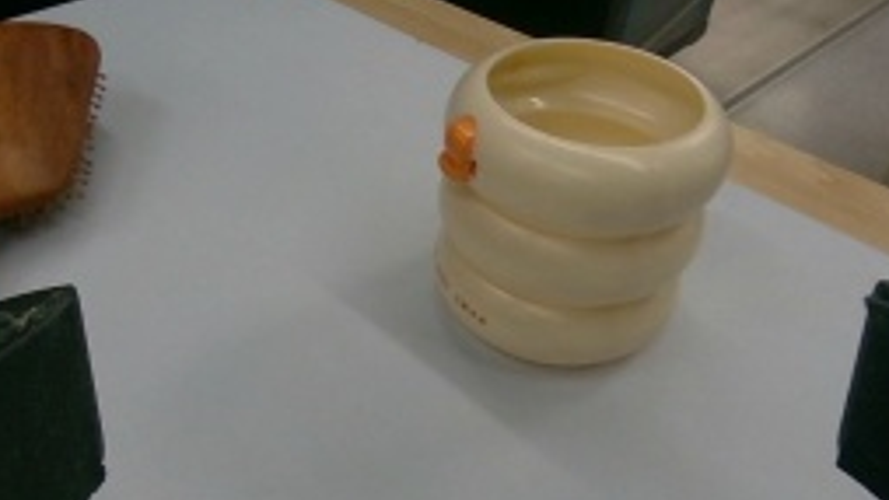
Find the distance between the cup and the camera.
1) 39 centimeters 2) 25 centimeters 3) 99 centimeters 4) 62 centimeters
2
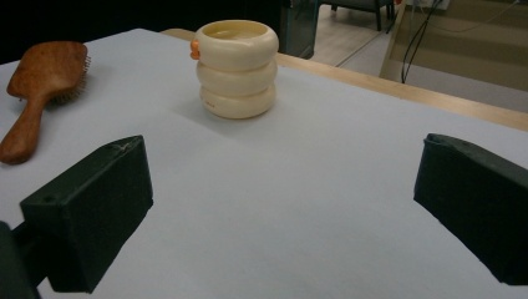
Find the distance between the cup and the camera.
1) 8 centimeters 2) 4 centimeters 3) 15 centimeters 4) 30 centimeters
4
